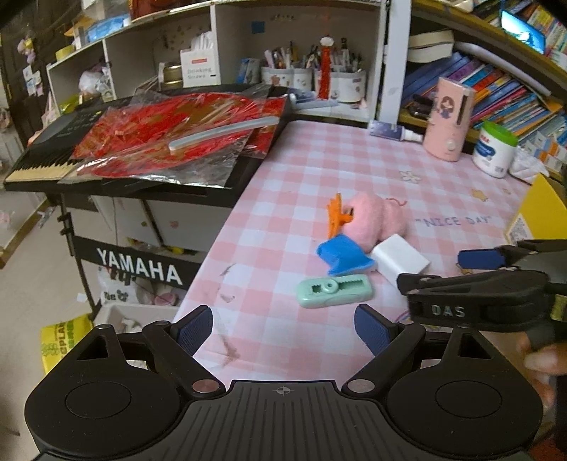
**Question:** Width across the mint-green correction tape dispenser at pixel <347, 288>, please. I need it in centimeters.
**Answer:** 2.5 cm

**Question:** Which is nearer to us in this shot, the pink humidifier at pixel <449, 117> or the pink plush toy at pixel <379, 218>?
**Answer:** The pink plush toy

**Question:** How long is the mint-green correction tape dispenser at pixel <347, 288> physically (centimeters)?
**Answer:** 7.1 cm

